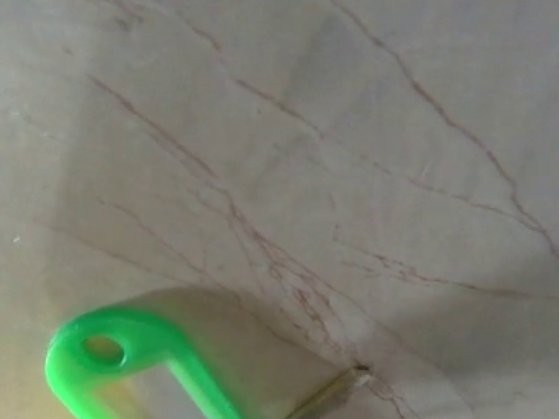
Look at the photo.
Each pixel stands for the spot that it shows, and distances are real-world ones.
The spot at (391, 259) and the spot at (149, 54): distance? Tell me briefly.
I'd say 4.1 cm.
Camera-to-spot at (402, 181) range? Tell me briefly.
Estimated at 7.4 cm.
Less than 4 cm from the camera: is that where the spot at (391, 259) is?
nope
The spot at (161, 52) — depth? Tell me briefly.
It's roughly 6.2 cm from the lens.
What distance is there between the spot at (402, 181) and the spot at (54, 118)? Tell me briefly.
Looks like 4.1 cm.
Could you estimate how far the spot at (54, 118) is from the camera? Tell me briefly.
Approximately 6.4 cm.
